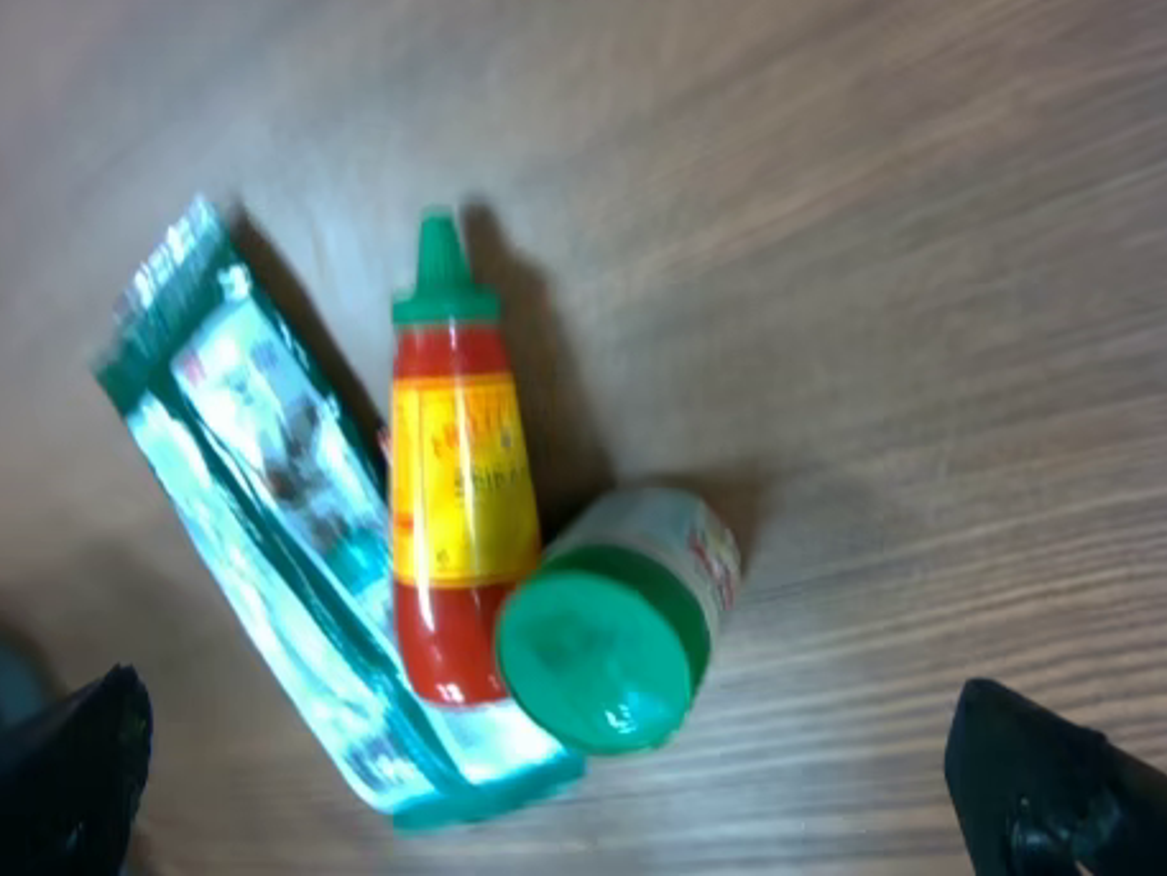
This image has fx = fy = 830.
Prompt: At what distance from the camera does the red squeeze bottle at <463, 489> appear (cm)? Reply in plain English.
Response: From where the picture was taken, the red squeeze bottle at <463, 489> is about 29.7 cm away.

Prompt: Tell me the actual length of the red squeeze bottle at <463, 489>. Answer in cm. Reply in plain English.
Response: In real life, the red squeeze bottle at <463, 489> is about 17.4 cm long.

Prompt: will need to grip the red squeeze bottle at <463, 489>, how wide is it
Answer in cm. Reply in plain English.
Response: The physical width of the red squeeze bottle at <463, 489> comes out to 4.8 cm.

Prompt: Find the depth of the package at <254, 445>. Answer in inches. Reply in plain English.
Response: Seen from the camera, the package at <254, 445> lies at a depth of 14.7 in.

